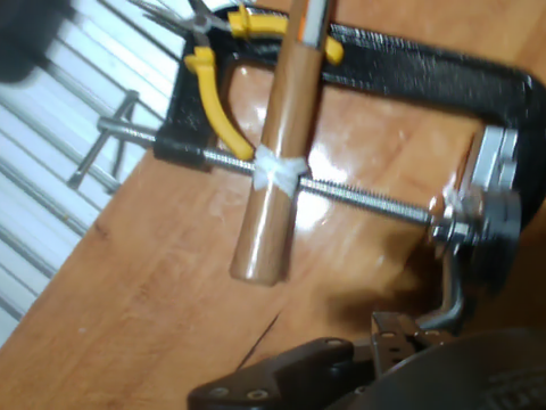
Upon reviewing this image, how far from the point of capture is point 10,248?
17.57 inches

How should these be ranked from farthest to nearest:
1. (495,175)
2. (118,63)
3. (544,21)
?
(118,63)
(544,21)
(495,175)

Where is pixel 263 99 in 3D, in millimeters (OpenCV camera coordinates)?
(-8, -85, 417)

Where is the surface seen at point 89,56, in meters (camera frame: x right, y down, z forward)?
(-0.151, -0.122, 0.436)

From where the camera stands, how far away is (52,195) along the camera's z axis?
1.449ft

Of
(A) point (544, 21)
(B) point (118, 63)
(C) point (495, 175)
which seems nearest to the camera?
(C) point (495, 175)

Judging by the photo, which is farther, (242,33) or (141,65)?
(141,65)

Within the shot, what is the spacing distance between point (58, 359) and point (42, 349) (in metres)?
0.02

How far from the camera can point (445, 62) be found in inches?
15.26

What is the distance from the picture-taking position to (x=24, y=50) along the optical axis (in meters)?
0.44

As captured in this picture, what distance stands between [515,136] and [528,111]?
0.04 metres

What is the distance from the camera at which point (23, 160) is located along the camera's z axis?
1.458 ft

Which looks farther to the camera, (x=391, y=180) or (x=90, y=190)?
(x=90, y=190)

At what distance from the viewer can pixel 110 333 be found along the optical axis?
43.5cm

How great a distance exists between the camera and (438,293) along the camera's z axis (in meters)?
0.40

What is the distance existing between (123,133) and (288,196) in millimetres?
141

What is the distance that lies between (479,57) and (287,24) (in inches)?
5.84

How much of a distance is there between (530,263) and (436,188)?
0.09 meters

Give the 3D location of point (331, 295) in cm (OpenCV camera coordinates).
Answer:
(4.7, 7.3, 41.3)

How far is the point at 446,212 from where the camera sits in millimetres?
355

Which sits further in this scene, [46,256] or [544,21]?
[46,256]

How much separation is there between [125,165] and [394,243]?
22.9 cm

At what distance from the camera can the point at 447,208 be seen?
358 millimetres
